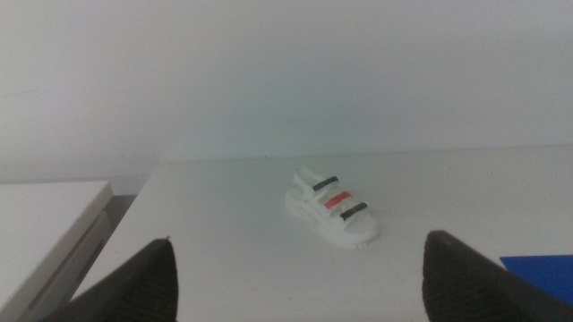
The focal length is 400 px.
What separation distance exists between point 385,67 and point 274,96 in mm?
172

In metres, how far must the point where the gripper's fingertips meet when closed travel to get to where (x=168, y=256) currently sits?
0.038

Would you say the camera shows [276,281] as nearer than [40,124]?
Yes

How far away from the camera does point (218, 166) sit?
638 millimetres

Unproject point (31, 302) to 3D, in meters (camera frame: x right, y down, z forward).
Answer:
(-0.258, 0.139, 0.403)

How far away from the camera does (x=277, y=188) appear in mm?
562

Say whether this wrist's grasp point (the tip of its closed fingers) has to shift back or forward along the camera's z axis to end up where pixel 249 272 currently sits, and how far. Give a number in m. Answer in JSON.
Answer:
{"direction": "forward", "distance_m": 0.283}

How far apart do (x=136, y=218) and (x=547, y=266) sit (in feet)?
1.486

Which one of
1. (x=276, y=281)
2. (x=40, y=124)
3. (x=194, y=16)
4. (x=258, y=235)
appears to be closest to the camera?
(x=276, y=281)

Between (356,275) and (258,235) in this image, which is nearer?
(356,275)

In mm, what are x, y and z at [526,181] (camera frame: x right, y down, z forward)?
(316, 24, 546)

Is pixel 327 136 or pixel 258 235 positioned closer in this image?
pixel 258 235

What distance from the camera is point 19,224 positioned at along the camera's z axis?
503 mm

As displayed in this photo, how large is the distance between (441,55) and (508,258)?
0.316 meters

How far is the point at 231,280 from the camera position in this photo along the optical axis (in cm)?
39.2

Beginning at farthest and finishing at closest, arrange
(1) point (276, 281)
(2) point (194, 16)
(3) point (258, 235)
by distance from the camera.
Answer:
(2) point (194, 16), (3) point (258, 235), (1) point (276, 281)

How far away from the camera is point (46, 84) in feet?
2.000

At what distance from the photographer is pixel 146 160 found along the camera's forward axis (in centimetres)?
67.3

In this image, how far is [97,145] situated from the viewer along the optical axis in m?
0.658

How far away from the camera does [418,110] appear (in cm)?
63.3

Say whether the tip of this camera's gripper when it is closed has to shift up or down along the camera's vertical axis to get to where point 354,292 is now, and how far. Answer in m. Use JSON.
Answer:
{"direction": "down", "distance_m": 0.090}

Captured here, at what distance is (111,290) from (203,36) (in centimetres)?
54.7

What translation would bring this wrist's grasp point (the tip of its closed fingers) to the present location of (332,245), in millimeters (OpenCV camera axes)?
(41, 60, 316)

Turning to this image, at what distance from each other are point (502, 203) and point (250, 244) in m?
0.312

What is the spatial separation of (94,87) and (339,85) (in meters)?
0.370

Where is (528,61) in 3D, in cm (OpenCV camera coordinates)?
(34.7, -14.9, 59.5)

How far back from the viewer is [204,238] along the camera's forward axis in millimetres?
458
